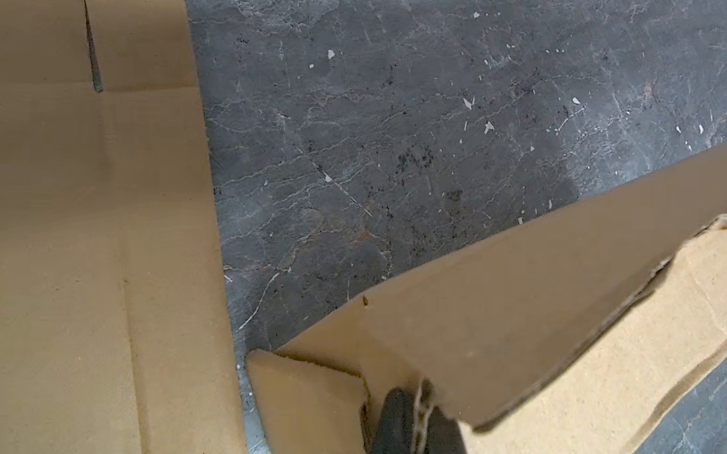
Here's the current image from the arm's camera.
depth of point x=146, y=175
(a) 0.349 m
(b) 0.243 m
b
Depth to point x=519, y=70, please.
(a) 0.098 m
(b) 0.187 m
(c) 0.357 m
c
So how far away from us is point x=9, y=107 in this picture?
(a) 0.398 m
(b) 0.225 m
b
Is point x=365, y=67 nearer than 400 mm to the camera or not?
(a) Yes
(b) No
a
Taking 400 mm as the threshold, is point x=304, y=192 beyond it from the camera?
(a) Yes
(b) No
b
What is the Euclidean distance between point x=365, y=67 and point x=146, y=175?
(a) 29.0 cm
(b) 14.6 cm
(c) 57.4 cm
b
